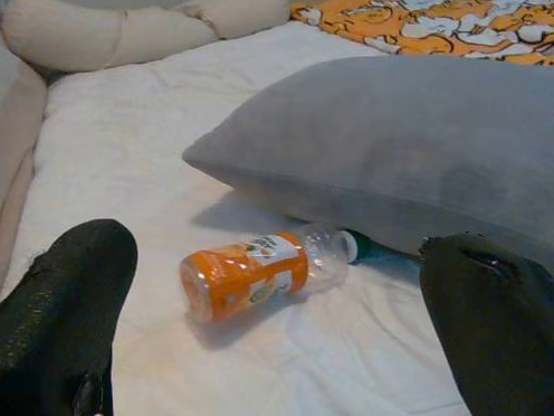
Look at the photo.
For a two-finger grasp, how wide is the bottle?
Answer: around 1.9in
